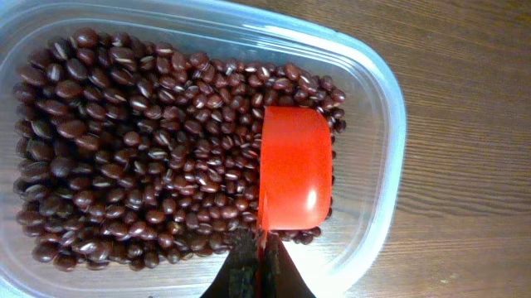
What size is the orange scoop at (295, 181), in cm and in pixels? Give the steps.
Real size ≈ 5.1 cm
Edges: (293, 228), (299, 107)
Size in the image = √((299 - 293)² + (228 - 107)²) = 121 px
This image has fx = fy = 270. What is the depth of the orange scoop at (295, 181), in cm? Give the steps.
Depth = focal length × real size / size in the image = 270 × 5.1 / 121 = 11.4 cm
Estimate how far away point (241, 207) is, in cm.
12.0
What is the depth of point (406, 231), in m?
0.226
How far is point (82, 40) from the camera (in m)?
0.092
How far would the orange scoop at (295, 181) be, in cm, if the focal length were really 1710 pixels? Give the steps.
Depth = focal length × real size / size in the image = 1710 × 5.1 / 121 = 72.1 cm
